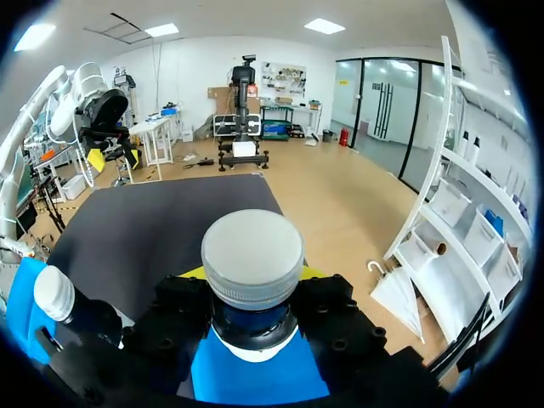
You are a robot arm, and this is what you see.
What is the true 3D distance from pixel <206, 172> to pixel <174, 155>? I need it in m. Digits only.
1.01
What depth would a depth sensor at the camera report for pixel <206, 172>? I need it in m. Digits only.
2.33
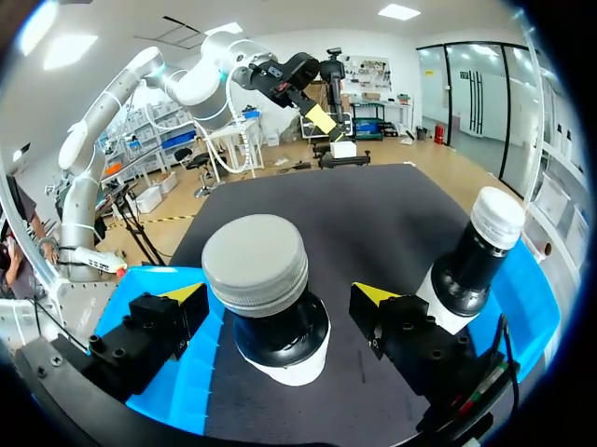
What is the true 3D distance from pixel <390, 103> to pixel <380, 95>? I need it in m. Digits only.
0.31
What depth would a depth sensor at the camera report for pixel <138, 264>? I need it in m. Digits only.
1.41
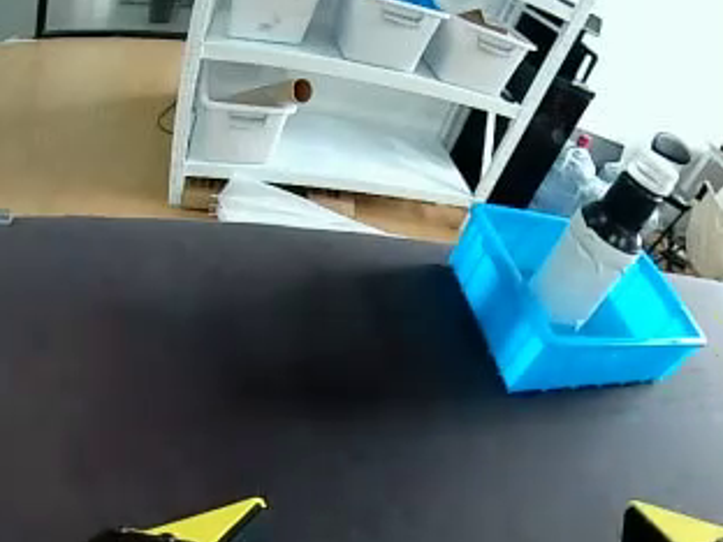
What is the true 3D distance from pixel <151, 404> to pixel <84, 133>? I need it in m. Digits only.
1.93
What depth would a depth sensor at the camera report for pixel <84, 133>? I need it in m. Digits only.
1.77
